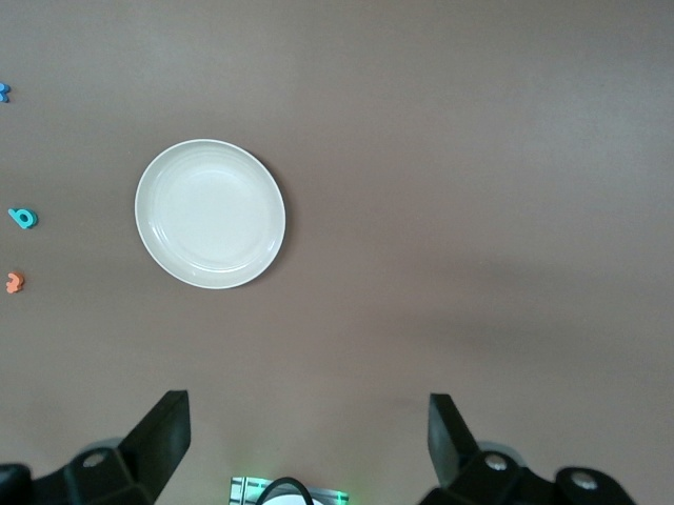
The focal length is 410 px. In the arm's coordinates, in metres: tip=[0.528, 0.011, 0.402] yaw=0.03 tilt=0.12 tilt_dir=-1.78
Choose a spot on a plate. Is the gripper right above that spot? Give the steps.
Plate: at (209, 202)
Spot straight below the gripper: (337, 228)
Gap right in the picture ≈ -0.173 m
Gap up in the picture ≈ 0.037 m
Picture right, in the arm's axes = (cos(yaw), sin(yaw)) = (cos(0.03), sin(0.03)) = (1.000, 0.030)
Picture up, in the arm's axes = (-sin(yaw), cos(yaw)) = (-0.030, 1.000)
Move = gap right * picture right + gap up * picture up = -0.173 * (1.000, 0.030) + 0.037 * (-0.030, 1.000) = (-0.174, 0.032) m
New position = tip + move = (0.528, 0.011) + (-0.174, 0.032) = (0.354, 0.043) m
Distance to move = sqrt((-0.174)^2 + 0.032^2) = 0.177 m
Lined up (within 0.02 m)? 0.177 >= 0.02, so no
